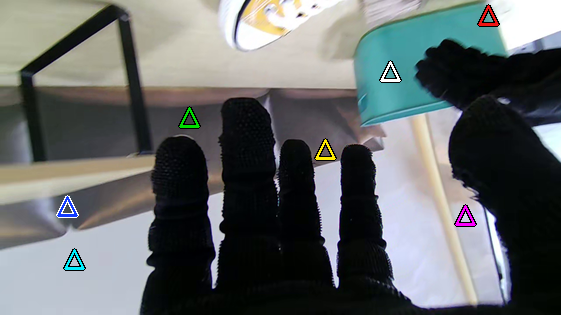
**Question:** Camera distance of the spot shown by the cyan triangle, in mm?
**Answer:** 331 millimetres.

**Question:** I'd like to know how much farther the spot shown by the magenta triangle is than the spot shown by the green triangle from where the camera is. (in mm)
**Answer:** 421 millimetres.

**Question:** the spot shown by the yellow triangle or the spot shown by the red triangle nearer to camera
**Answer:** The spot shown by the red triangle.

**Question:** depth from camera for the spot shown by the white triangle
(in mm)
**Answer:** 384 millimetres.

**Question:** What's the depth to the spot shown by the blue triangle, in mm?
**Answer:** 332 millimetres.

